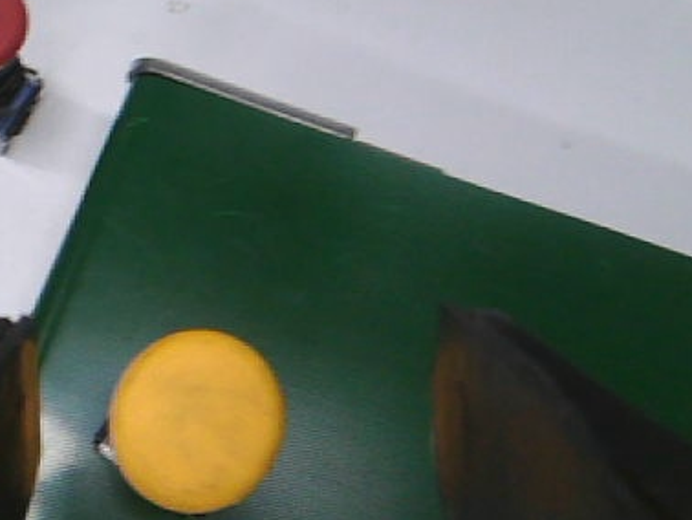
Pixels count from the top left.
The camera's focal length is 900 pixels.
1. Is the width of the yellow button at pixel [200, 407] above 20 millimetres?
yes
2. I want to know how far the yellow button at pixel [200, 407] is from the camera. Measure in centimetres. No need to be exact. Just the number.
20
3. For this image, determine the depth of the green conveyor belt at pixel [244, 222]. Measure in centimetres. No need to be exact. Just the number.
29
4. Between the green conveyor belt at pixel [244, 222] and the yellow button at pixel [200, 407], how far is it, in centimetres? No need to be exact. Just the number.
9
